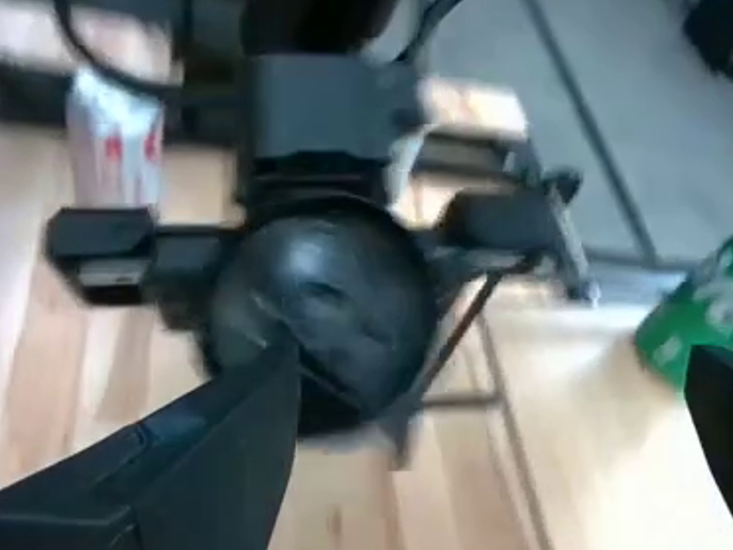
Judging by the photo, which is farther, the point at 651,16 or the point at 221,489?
the point at 651,16

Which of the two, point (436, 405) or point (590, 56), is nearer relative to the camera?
point (436, 405)

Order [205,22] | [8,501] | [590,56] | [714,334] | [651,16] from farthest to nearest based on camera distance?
[651,16]
[590,56]
[205,22]
[714,334]
[8,501]

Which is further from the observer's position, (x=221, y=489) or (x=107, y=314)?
(x=107, y=314)

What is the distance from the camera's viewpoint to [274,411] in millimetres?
94

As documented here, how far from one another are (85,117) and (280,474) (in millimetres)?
448

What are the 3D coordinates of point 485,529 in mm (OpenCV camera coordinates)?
(92, 196, 486)

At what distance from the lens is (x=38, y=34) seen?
67.9cm

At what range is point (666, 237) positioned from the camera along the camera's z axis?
84.01 inches

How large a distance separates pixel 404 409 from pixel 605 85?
2.786m

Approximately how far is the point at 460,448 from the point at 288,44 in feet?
1.215

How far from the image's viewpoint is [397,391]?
221 mm

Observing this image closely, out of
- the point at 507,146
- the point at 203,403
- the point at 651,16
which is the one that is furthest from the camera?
the point at 651,16

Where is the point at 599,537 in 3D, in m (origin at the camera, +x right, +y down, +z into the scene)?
(0.131, 0.148, 0.346)

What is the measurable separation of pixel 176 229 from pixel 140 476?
17.9cm

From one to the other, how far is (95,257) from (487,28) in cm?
271.2

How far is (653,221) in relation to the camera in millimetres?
2167

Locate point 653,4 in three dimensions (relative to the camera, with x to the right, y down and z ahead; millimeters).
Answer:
(1617, -1528, 3402)

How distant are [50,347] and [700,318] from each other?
1.472 ft

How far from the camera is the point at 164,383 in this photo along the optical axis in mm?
494

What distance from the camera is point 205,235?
0.777 ft

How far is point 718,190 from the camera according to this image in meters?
2.421

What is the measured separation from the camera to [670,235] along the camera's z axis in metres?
2.150
